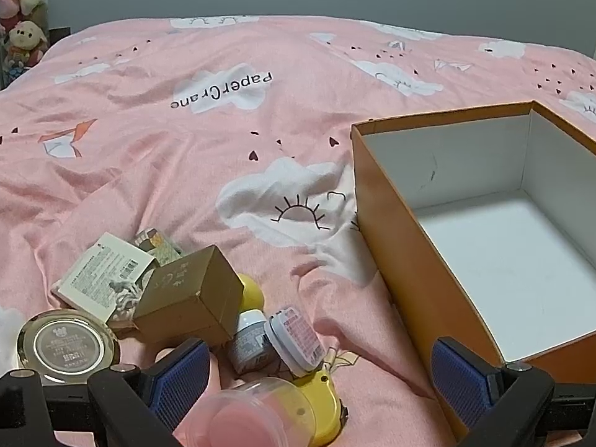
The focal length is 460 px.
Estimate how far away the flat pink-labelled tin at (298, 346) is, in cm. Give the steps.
Physical size: about 4.7 cm
Edges: (277, 311), (314, 371)
Apparent size = sqrt((314 - 277)^2 + (371 - 311)^2) = 70 px
Distance = focal length * physical size / apparent size = 460 * 4.7 / 70 = 30.9 cm
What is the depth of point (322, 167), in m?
0.491
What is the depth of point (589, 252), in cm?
40.8
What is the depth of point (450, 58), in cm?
111.5
